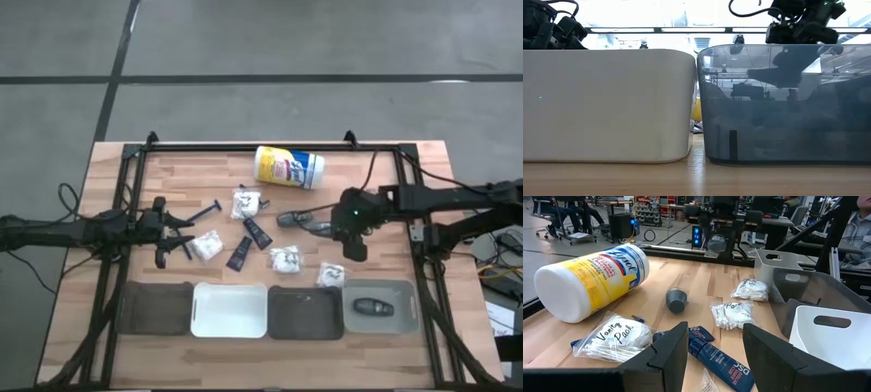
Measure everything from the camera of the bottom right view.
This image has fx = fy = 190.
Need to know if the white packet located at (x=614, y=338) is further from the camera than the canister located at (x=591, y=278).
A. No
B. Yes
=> A
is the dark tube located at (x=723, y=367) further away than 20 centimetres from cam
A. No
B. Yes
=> B
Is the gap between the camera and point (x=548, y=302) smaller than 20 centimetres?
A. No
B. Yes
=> A
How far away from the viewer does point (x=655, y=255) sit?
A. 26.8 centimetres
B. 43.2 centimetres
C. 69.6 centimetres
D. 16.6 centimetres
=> C
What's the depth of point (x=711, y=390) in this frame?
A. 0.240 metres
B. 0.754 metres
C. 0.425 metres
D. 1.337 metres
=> A
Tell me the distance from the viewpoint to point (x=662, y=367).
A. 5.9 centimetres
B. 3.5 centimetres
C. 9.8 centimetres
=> A
